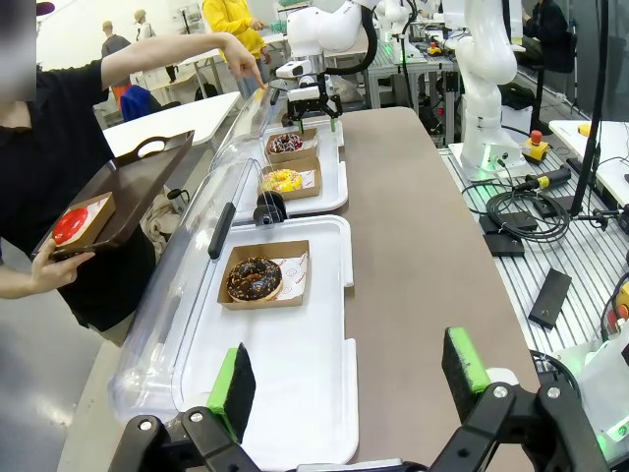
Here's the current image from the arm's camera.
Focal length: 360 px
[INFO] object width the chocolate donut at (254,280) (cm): 9.2
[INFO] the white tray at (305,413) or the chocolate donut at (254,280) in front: white tray
